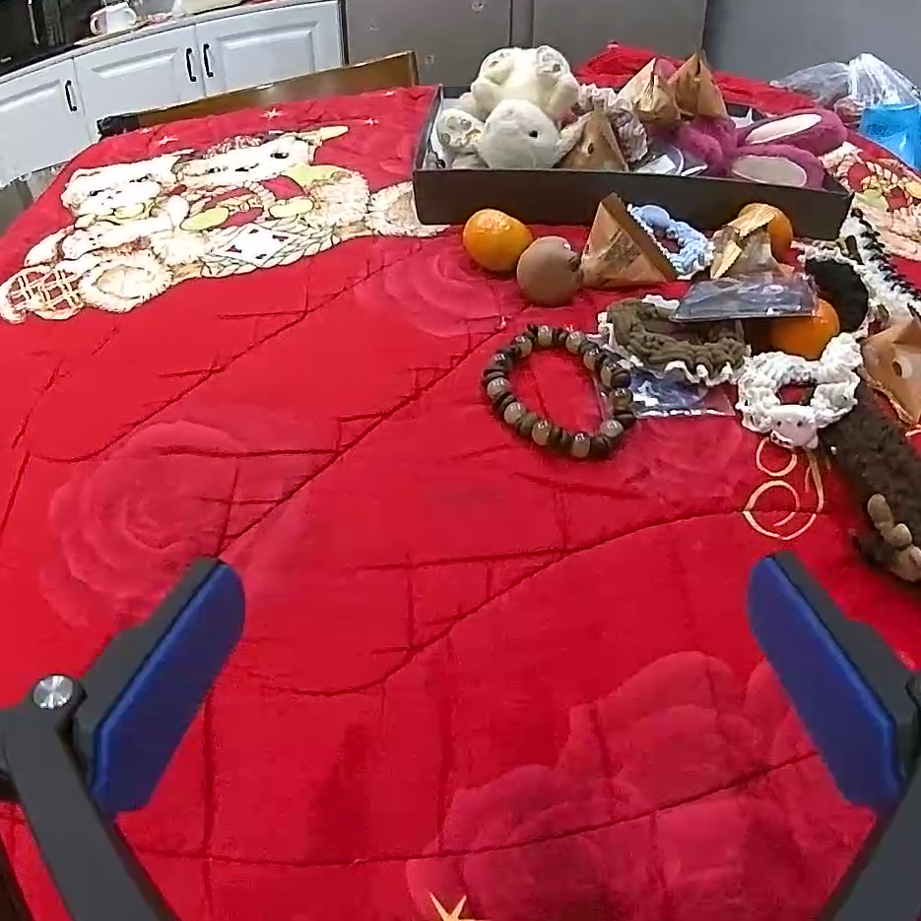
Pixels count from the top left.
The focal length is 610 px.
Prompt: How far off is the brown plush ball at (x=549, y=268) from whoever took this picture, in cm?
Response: About 30.5 centimeters from the camera.

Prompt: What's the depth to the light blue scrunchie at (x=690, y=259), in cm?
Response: Around 33.6 centimeters.

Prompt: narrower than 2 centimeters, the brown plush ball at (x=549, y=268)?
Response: no

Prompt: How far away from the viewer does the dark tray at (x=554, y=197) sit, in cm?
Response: 37.4 centimeters.

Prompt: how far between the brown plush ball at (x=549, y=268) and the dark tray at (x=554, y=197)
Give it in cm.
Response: Around 9.2 centimeters, point to point.

